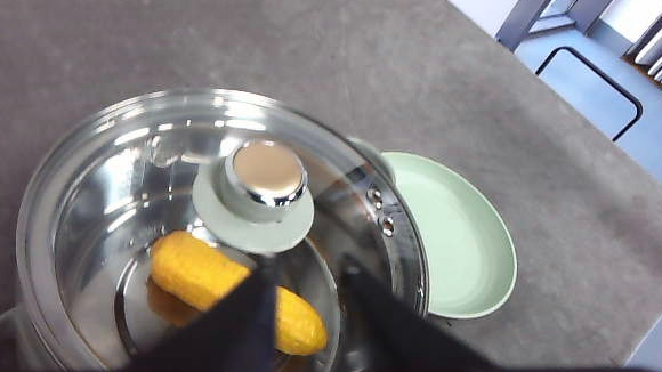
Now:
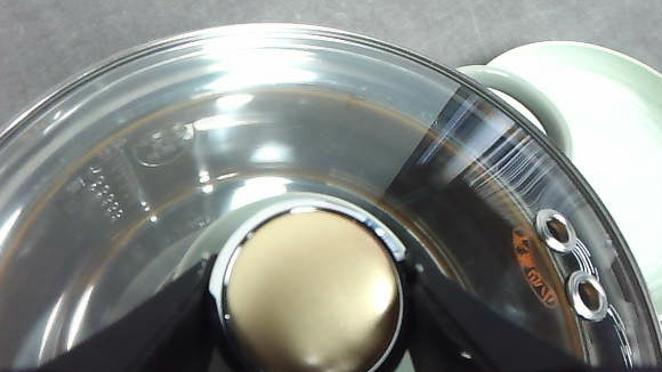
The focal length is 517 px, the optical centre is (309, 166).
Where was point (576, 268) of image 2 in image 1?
[384, 214]
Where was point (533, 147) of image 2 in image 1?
[368, 162]
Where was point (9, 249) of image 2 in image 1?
[87, 175]
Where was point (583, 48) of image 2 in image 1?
[422, 161]
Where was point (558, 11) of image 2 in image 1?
[409, 141]
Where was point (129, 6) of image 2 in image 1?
[125, 90]
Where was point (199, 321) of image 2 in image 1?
on the gripper
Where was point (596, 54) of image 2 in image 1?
[430, 166]
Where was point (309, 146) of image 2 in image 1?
hidden
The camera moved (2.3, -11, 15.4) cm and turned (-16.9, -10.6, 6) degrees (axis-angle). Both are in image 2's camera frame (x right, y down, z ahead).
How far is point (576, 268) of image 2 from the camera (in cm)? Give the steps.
In image 1: (384, 214)
Lens distortion: small
With the camera's turn undone = (384, 214) rotated by (16.9, 10.6, -6) degrees = (485, 44)
Shift in y = 44 - 268 = -224 px
Pixels from centre = 44 - 166 = -122 px
Depth = (focal length · move down - pixels from centre · move ahead) / shift = (517 · (-11) - (-122) · 15.4) / (-224) = (-5687 - (-1878.8)) / (-224) = -3808.2 / (-224) = 17.0 cm
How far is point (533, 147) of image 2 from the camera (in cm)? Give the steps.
In image 1: (368, 162)
Lens distortion: small
With the camera's turn undone = (368, 162) rotated by (16.9, 10.6, -6) degrees = (465, -11)
Shift in y = -11 - 147 = -158 px
Pixels from centre = -11 - 166 = -177 px
Depth = (focal length · move down - pixels from centre · move ahead) / shift = (517 · (-11) - (-177) · 15.4) / (-158) = (-5687 - (-2725.8)) / (-158) = -2961.2 / (-158) = 18.7 cm
